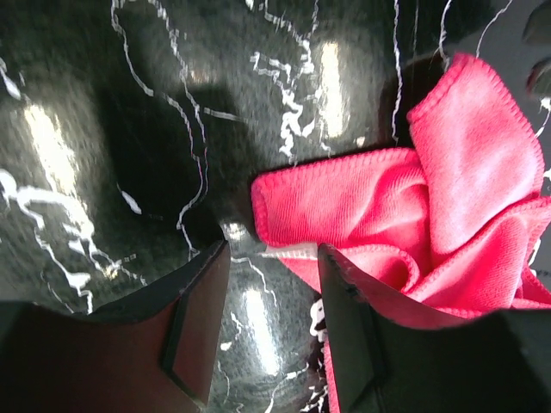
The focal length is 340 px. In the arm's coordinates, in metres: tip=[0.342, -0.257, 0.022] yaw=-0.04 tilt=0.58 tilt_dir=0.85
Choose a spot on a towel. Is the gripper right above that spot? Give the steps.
Towel: at (442, 218)
Where the gripper would land: (267, 246)
Error right in the image ≈ 0.086 m
Error up in the image ≈ 0.007 m
Image right, in the arm's axes = (cos(yaw), sin(yaw)) = (cos(-0.04), sin(-0.04)) = (0.999, -0.040)
Image up, in the arm's axes = (-sin(yaw), cos(yaw)) = (0.040, 0.999)
Move = error right × image right + error up × image up = 0.086 × (0.999, -0.040) + 0.007 × (0.040, 0.999) = (0.086, 0.004) m
Goal = tip + move = (0.342, -0.257) + (0.086, 0.004) = (0.428, -0.253) m
Length of the move = √(0.086² + 0.004²) = 0.086 m
Lined up (within 0.02 m)? 0.086 ≥ 0.02, so no
